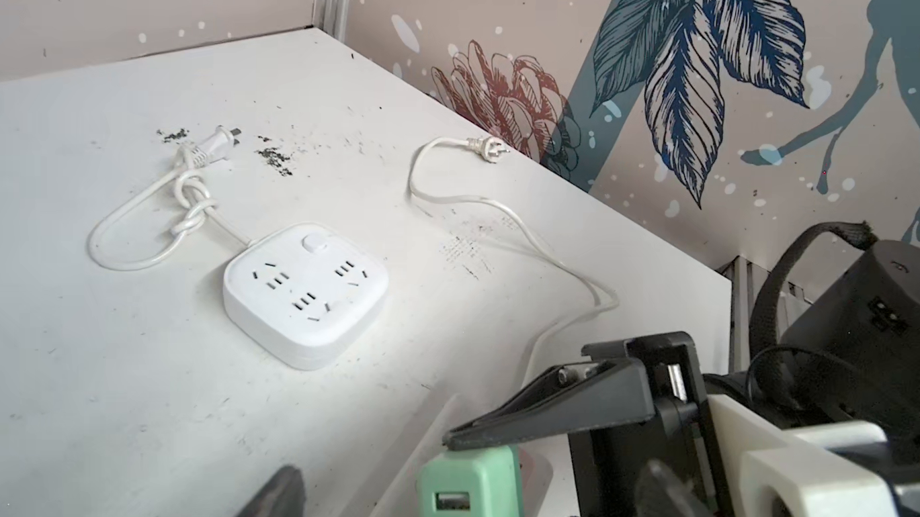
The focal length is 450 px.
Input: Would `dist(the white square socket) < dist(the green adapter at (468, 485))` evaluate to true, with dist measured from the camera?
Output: no
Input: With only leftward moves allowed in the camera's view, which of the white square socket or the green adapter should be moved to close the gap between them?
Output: the green adapter
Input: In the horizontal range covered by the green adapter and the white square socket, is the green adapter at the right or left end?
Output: right
